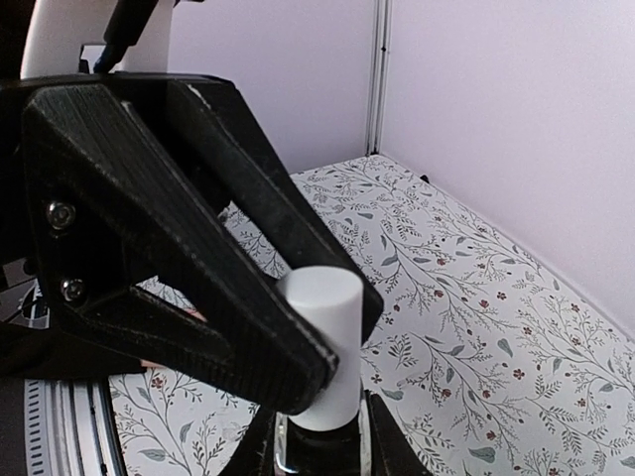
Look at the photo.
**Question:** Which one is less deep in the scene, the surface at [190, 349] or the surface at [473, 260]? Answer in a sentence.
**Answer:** It's the surface at [190, 349].

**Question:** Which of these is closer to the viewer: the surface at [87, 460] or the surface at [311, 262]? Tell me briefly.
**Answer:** the surface at [311, 262]

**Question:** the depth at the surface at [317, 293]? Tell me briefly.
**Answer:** 5.5 centimetres from the camera.

